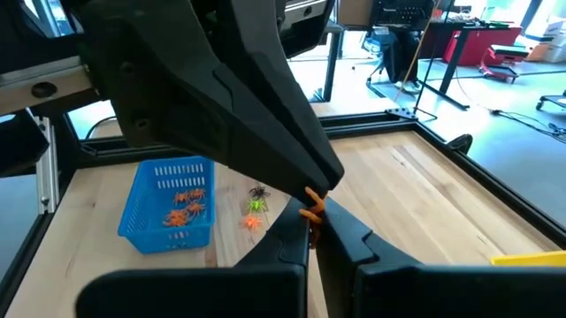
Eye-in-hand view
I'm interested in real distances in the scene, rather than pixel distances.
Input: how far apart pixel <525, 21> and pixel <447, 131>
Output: 2.98 m
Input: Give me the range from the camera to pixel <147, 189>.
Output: 0.44 m
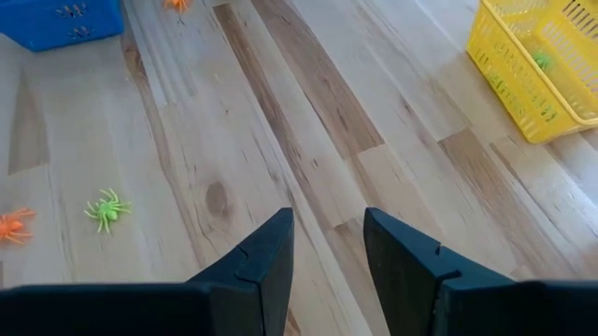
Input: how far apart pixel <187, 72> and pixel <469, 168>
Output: 0.28 m
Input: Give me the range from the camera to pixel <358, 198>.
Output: 0.25 m
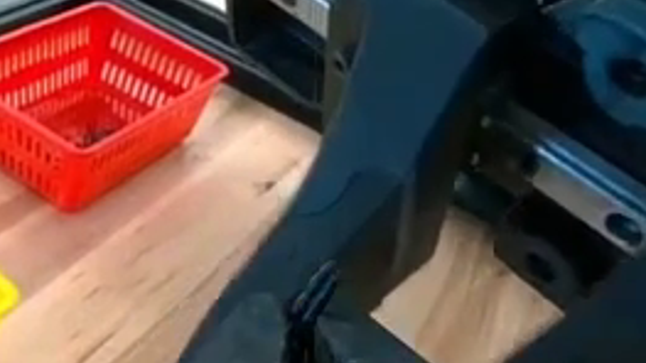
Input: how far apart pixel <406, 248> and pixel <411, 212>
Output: 0.01 m
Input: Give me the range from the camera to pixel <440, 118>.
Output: 0.13 m
